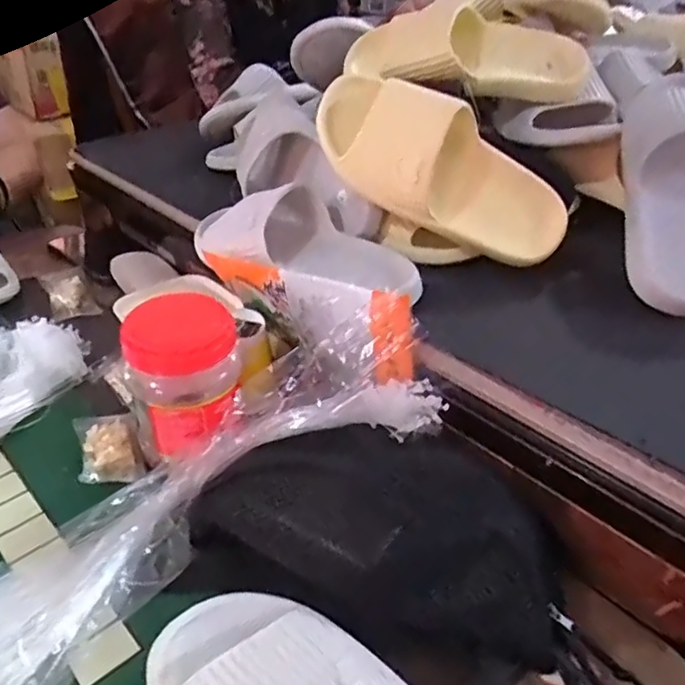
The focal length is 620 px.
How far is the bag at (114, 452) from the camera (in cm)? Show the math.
Edge pixels: (73, 421), (144, 475)
Physical span across the view ≈ 7.8 cm
Span in the image = √((144 − 73)² + (475 − 421)²) = 89 px
Distance = focal length × physical span / span in the image = 620 × 7.8 / 89 = 54.3 cm
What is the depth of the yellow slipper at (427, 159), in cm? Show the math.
Edge pixels: (326, 90), (559, 245)
Physical span across the view ≈ 25.9 cm
Span in the image = √((559 − 326)² + (245 − 90)²) = 280 px
Distance = focal length × physical span / span in the image = 620 × 25.9 / 280 = 57.4 cm
